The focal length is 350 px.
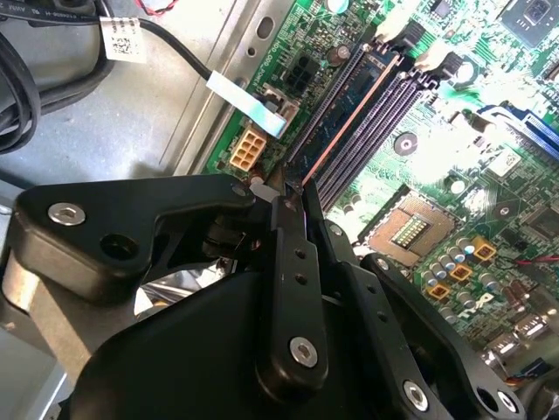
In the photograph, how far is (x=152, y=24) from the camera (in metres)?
0.134

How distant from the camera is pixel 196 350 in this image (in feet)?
0.206

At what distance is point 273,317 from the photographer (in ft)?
0.228

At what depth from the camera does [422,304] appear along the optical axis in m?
0.104

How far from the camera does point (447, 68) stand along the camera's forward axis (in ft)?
0.447

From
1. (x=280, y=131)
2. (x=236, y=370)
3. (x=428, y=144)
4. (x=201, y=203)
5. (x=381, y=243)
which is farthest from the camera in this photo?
(x=381, y=243)

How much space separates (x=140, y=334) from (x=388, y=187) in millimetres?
152

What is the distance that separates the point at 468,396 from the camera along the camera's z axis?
0.250 ft

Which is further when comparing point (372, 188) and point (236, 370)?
point (372, 188)

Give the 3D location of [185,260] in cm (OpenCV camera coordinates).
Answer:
(-2.7, 1.5, 10.2)

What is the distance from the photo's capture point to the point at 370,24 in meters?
0.143

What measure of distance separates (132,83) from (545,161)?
0.215 meters

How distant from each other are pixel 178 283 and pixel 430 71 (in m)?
0.188

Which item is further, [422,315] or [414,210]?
[414,210]

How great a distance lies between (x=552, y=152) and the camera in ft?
0.545

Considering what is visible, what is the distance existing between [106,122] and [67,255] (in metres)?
0.137

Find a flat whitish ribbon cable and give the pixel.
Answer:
(244, 102)

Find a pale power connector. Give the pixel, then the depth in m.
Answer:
[247, 150], 0.159 m

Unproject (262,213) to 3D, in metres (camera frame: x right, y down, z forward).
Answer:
(-0.006, 0.001, 0.120)
